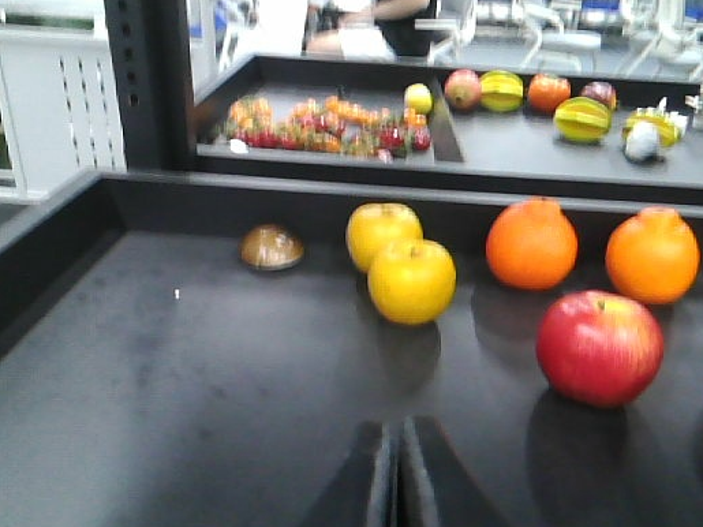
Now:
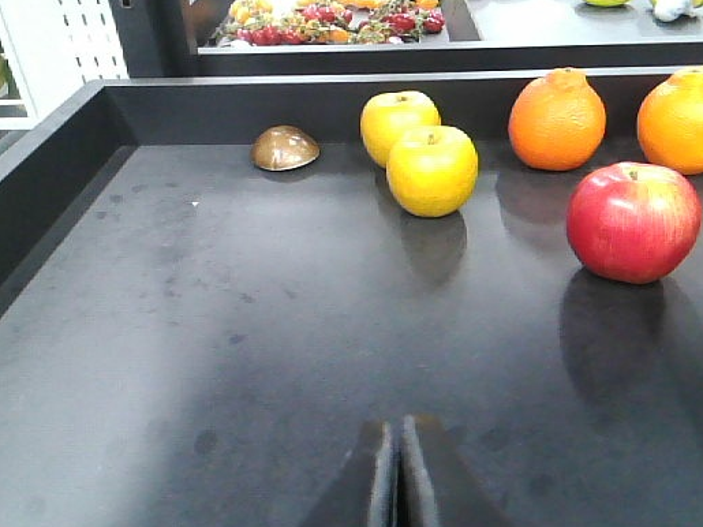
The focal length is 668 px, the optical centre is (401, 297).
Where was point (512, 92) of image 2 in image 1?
[491, 215]
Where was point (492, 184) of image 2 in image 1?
[467, 298]
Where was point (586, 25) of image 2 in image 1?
[562, 157]
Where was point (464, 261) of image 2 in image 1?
[437, 371]
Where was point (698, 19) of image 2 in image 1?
[665, 162]
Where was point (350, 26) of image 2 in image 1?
[342, 137]
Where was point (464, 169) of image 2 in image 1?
[442, 284]
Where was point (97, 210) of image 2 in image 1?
[79, 292]
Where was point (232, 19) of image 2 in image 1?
[231, 119]
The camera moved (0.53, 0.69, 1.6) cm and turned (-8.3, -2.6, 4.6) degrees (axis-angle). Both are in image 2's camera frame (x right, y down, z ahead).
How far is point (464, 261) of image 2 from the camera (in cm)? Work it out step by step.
In image 1: (437, 371)
Lens distortion: small
Corrected for the turn = (437, 371) rotated by (8.3, 2.6, -4.6) degrees = (469, 270)
Disparity in y = 270 - 261 = 9 px, too small to triangulate
Estimated depth ≈ 56.7 cm
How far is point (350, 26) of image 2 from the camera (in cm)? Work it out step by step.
In image 1: (342, 137)
Lens distortion: small
Corrected for the turn = (342, 137) rotated by (8.3, 2.6, -4.6) degrees = (353, 35)
Disparity in y = 35 - 26 = 9 px, too small to triangulate
Estimated depth ≈ 115.8 cm
